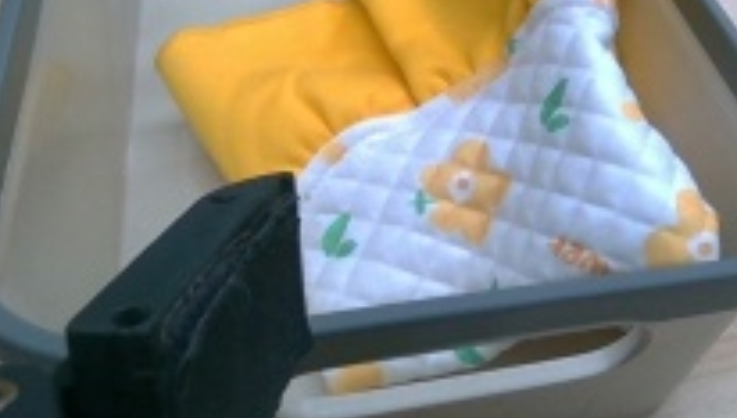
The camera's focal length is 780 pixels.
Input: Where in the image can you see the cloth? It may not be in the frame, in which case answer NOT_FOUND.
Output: (491,69)
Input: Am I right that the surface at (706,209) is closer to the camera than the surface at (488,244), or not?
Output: yes
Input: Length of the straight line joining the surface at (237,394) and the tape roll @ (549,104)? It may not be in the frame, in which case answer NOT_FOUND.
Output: NOT_FOUND
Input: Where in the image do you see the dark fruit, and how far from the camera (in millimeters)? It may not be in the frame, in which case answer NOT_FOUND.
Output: NOT_FOUND
